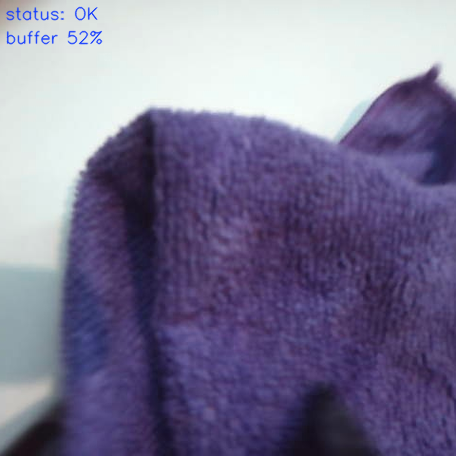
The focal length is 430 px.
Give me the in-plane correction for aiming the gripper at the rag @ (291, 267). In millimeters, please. 21 mm to the right, 23 mm up
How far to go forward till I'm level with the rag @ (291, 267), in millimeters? 19 mm
